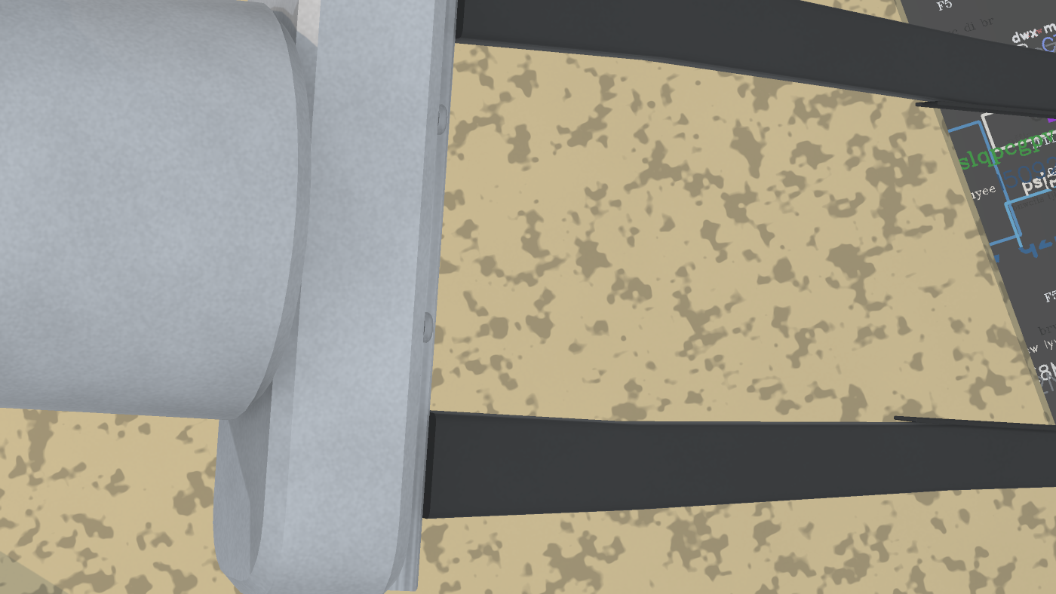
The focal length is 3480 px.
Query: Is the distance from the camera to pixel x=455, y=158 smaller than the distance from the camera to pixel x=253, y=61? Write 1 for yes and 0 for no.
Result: 0
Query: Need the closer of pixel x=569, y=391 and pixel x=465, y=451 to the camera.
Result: Pixel x=465, y=451
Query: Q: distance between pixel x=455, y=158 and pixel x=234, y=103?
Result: 12.7 inches
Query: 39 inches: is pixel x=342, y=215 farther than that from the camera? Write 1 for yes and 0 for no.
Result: 0
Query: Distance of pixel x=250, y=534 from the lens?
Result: 22.2 inches
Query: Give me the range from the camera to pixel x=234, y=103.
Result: 21.3 inches
